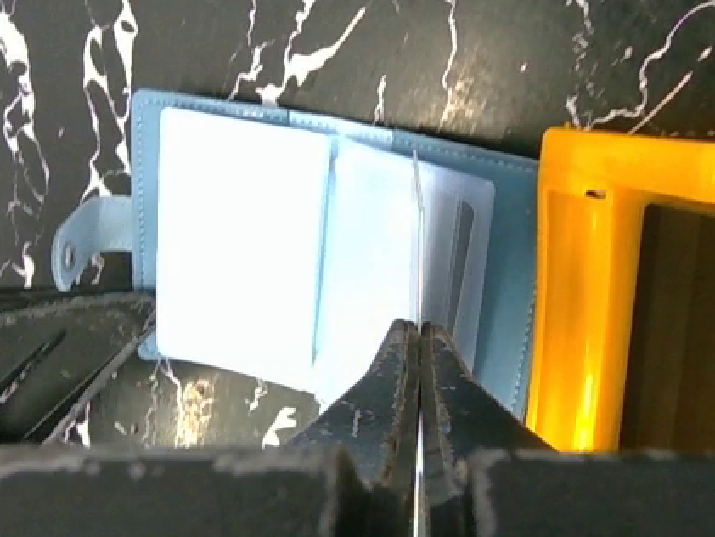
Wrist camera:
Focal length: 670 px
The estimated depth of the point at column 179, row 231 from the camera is 246mm.
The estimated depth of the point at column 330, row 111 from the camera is 226mm.
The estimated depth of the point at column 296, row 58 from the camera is 227mm.
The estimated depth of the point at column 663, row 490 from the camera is 32mm.
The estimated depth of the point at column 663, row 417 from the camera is 189mm.
